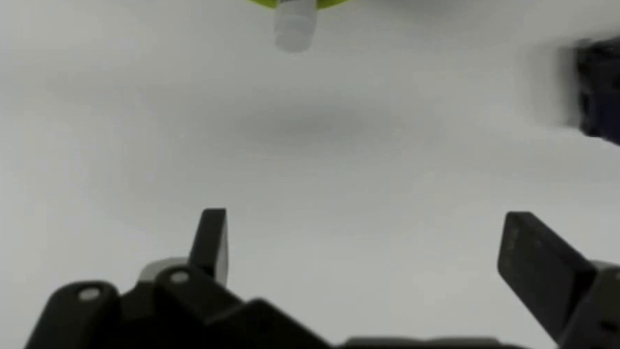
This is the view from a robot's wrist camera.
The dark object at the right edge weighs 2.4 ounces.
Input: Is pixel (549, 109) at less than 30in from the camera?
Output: Yes
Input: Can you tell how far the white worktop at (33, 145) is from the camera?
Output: Around 13.6in.
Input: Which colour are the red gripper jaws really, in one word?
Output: Black
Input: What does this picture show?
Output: A black two-jaw gripper is seen over a plain pale surface, with a whitish tip against something yellow-green at the top edge and a dark object at the right edge.
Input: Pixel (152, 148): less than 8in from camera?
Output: No
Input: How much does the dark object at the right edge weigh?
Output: 2.4 ounces
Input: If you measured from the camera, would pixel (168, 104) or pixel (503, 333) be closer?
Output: Looks like pixel (168, 104).
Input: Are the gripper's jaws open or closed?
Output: Open
